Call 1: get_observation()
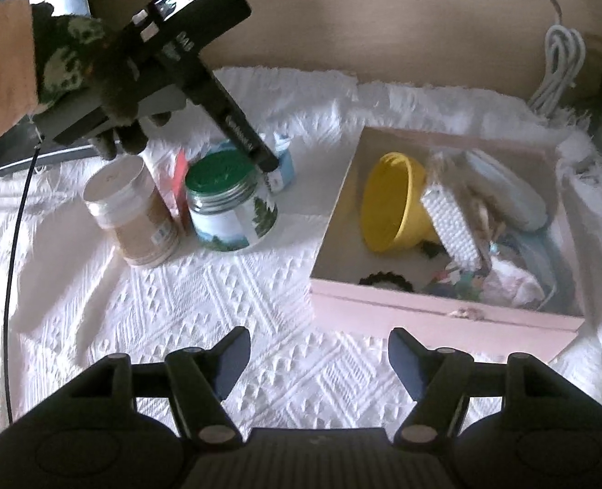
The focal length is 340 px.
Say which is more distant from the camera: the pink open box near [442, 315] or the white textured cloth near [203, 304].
the white textured cloth

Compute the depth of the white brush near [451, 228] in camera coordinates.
0.228 m

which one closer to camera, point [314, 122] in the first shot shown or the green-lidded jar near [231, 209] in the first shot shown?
the green-lidded jar near [231, 209] in the first shot shown

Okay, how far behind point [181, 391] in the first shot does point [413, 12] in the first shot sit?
0.235 m

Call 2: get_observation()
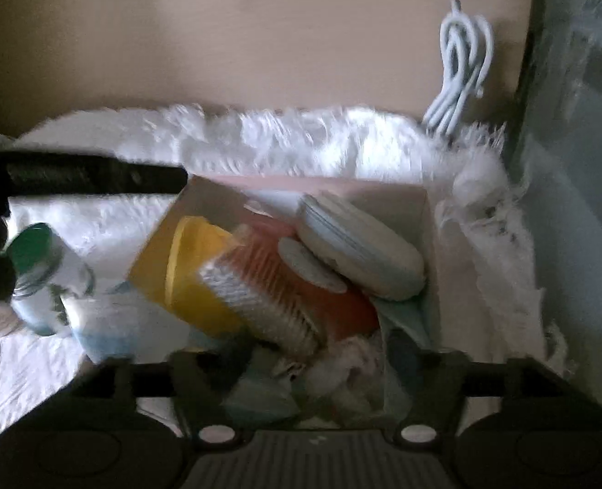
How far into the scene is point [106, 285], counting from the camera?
0.285 m

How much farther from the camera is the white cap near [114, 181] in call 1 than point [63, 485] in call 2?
0.259 m

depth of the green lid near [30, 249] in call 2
0.223 m

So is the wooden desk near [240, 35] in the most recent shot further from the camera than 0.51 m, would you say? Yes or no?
no

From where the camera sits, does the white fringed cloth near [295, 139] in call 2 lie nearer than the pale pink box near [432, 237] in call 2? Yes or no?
no

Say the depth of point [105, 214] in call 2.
0.340 m

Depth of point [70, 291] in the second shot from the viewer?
0.245 m

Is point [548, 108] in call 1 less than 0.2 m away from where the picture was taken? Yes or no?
no

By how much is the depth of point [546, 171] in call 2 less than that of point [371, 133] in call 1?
0.151 m

